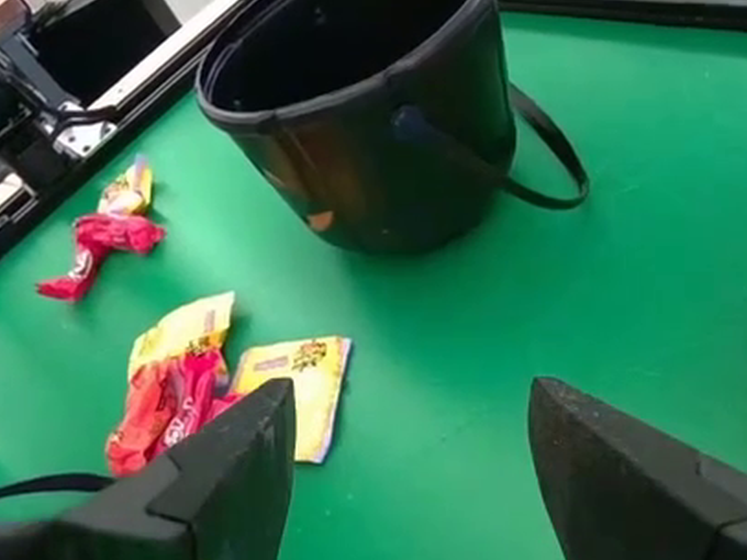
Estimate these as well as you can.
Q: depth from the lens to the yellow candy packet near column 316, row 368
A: Somewhere near 347 millimeters.
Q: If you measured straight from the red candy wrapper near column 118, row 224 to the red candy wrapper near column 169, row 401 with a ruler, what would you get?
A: Somewhere around 225 millimeters.
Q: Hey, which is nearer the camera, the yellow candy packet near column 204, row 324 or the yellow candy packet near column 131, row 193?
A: Pretty sure it's the yellow candy packet near column 204, row 324.
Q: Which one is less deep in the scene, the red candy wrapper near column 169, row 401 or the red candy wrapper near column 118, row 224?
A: The red candy wrapper near column 169, row 401, I think.
